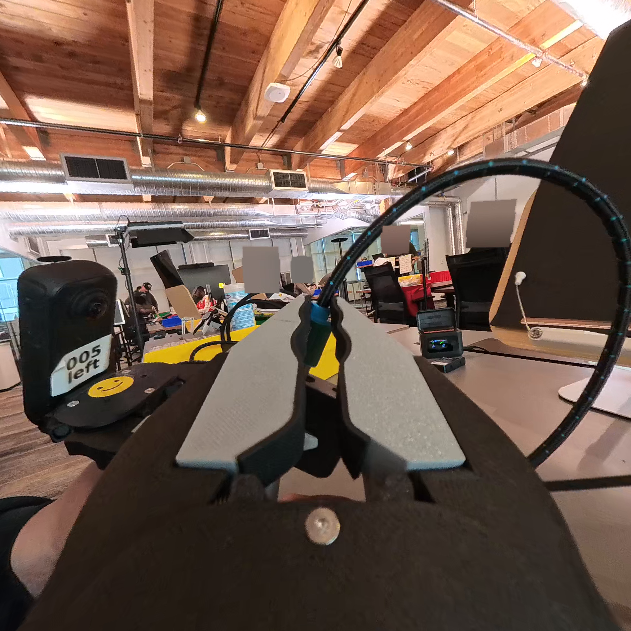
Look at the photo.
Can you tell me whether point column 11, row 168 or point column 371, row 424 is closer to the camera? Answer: point column 371, row 424
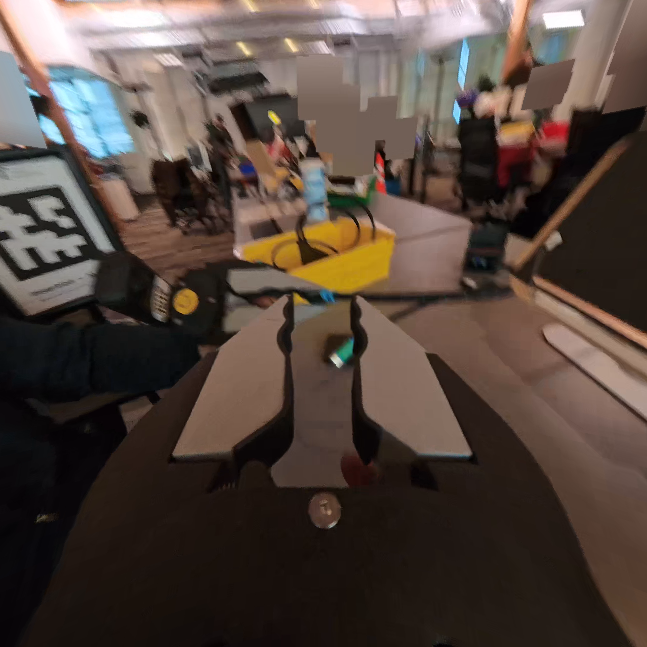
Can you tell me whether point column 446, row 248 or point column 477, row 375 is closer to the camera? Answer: point column 477, row 375
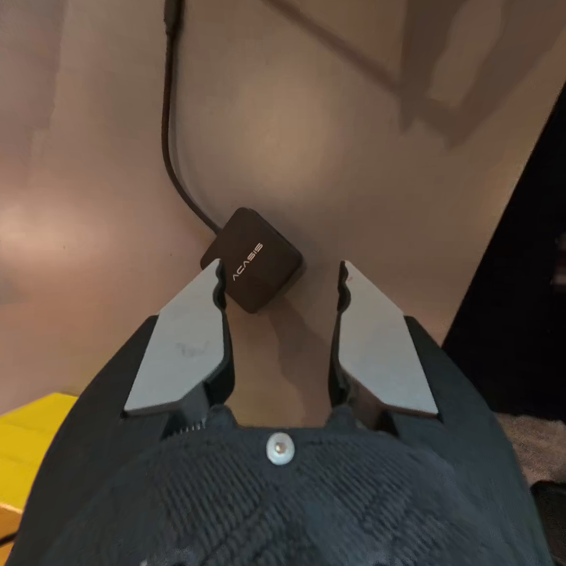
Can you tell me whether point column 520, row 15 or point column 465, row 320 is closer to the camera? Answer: point column 520, row 15
